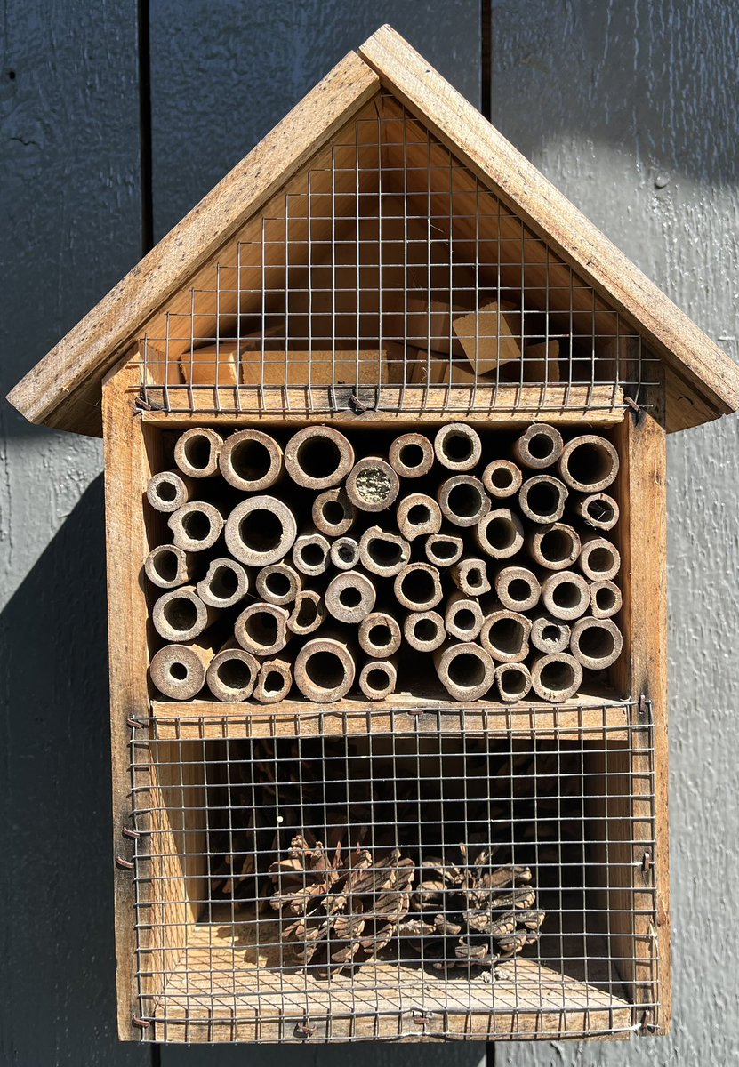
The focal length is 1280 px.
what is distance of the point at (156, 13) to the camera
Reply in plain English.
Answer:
The point at (156, 13) sits about 45.3 cm away.
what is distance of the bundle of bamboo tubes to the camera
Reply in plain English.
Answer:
The bundle of bamboo tubes sits about 34.9 cm away.
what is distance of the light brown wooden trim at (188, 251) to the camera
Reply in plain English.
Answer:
The light brown wooden trim at (188, 251) sits about 33.6 cm away.
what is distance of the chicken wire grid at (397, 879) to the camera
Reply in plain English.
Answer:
The chicken wire grid at (397, 879) sits about 36.9 cm away.
